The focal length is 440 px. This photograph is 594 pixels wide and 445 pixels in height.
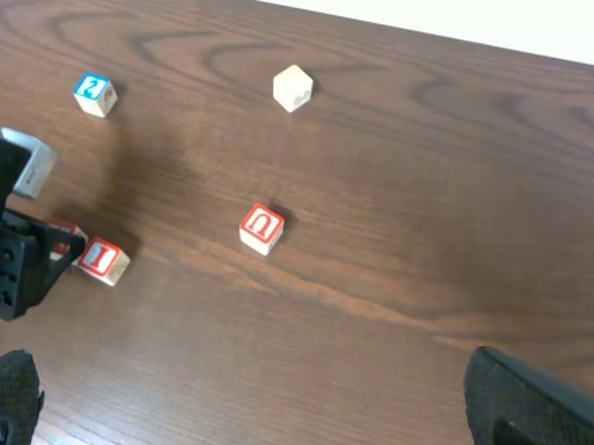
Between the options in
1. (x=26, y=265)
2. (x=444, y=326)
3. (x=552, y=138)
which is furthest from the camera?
(x=552, y=138)

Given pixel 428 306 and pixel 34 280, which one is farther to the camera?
pixel 428 306

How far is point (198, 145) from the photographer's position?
0.456m

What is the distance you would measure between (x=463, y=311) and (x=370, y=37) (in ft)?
1.073

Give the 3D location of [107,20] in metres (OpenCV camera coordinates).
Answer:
(-0.233, -0.249, 0.515)

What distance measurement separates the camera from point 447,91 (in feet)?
1.655

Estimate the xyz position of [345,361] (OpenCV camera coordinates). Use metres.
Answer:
(0.041, 0.120, 0.384)

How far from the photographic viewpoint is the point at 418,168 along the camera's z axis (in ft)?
1.522

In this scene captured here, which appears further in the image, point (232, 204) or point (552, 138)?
point (552, 138)

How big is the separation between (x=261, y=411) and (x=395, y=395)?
11.2 cm

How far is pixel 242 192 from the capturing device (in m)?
0.439

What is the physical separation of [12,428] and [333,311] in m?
0.332

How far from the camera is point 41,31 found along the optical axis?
0.503 meters

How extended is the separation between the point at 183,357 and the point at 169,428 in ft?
0.187

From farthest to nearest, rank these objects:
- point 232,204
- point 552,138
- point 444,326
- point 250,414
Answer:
point 552,138, point 232,204, point 444,326, point 250,414

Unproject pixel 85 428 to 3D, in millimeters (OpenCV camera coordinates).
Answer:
(-175, 172, 345)

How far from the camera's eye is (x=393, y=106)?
492mm

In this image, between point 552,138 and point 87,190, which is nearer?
point 87,190

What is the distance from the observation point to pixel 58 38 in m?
0.500

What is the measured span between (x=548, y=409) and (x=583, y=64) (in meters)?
0.577

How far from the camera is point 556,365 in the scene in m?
0.397

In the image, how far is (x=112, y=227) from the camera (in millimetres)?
414

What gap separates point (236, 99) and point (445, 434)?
37.8 centimetres
